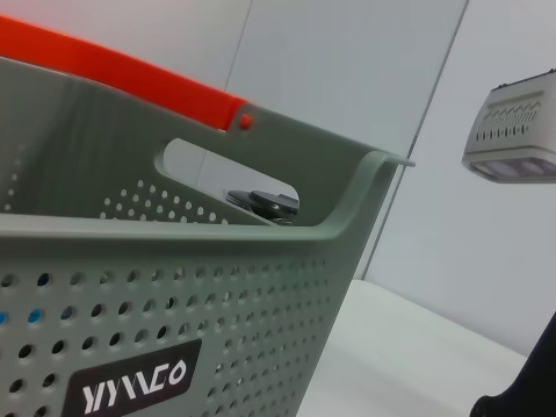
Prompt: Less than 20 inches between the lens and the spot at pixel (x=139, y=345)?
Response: yes

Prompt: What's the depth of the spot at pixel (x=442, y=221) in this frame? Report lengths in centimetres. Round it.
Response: about 91 centimetres

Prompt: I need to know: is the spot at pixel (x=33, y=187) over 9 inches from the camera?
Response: yes

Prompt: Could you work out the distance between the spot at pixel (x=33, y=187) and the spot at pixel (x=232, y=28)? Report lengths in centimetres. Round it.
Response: about 23 centimetres

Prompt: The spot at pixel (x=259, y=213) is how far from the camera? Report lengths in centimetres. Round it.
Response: about 54 centimetres

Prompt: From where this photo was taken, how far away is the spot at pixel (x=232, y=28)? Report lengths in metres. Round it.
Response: about 0.60 metres

